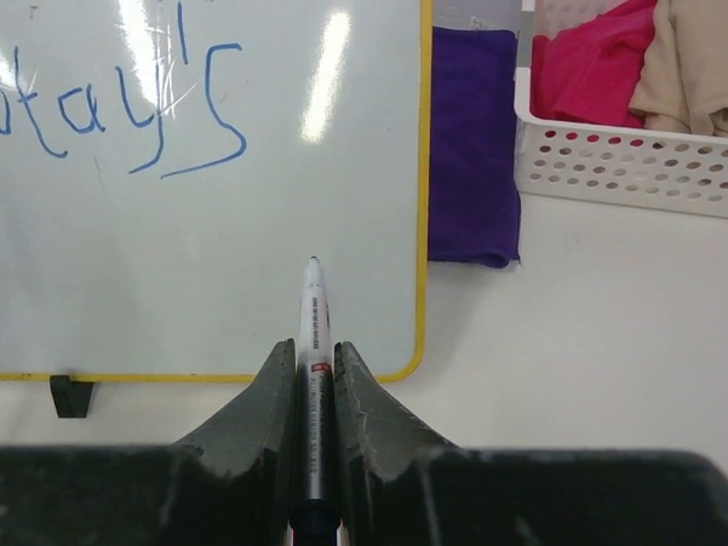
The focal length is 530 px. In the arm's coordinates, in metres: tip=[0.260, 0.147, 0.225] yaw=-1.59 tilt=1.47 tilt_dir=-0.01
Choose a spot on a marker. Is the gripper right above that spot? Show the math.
Marker: at (313, 303)
Spot straight below the gripper: (316, 351)
Offset right in the picture ≈ -0.004 m
Offset up in the picture ≈ 0.027 m
Picture right, in the arm's axes = (cos(yaw), sin(yaw)) = (cos(-1.59), sin(-1.59)) = (-0.019, -1.000)
Picture up, in the arm's axes = (-sin(yaw), cos(yaw)) = (1.000, -0.019)
Move = offset right × picture right + offset up × picture up = -0.004 × (-0.019, -1.000) + 0.027 × (1.000, -0.019) = (0.027, 0.003) m
New position = tip + move = (0.260, 0.147) + (0.027, 0.003) = (0.287, 0.150) m
Distance to move = √(0.027² + 0.003²) = 0.027 m
Lined up (within 0.02 m)? 0.027 ≥ 0.02, so no
